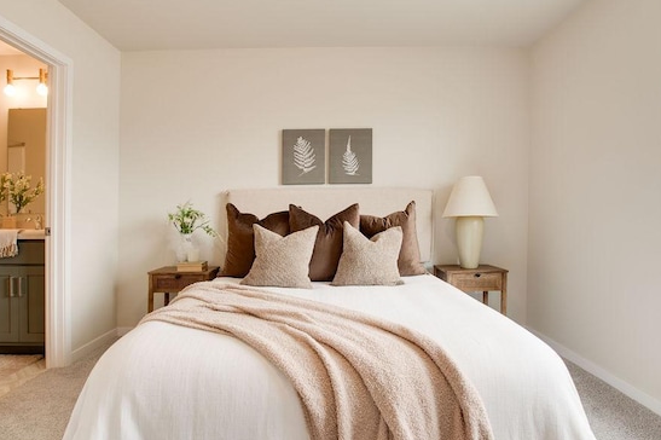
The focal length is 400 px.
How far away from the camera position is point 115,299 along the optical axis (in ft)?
11.8

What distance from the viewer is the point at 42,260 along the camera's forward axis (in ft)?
10.1

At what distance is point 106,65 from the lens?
135 inches

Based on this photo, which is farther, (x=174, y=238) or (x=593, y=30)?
(x=174, y=238)

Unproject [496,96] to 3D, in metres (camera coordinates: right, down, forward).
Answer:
(1.50, -1.12, 3.63)

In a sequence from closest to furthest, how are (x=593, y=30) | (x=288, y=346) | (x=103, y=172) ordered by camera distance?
(x=288, y=346) < (x=593, y=30) < (x=103, y=172)

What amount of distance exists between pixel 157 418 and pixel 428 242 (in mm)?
2772

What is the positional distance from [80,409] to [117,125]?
3.00 meters

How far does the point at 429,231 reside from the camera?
11.6 ft

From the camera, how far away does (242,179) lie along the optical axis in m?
3.60

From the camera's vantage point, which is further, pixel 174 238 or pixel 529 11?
pixel 174 238

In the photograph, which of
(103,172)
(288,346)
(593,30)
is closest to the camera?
(288,346)

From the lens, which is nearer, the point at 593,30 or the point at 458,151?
the point at 593,30

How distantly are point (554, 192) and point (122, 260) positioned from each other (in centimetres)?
380

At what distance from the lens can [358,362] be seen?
48.5 inches

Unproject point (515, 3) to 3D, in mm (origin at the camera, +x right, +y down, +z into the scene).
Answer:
(1320, -1547, 2882)

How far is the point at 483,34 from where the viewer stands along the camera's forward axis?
3.38 meters

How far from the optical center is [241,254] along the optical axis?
2997mm

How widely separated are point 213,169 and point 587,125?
2.99m

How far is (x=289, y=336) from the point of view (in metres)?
1.42

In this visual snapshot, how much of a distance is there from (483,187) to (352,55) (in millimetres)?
1656

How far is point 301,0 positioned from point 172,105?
157 centimetres

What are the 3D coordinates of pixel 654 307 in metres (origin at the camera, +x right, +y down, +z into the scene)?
(1.83, 0.50, 2.25)
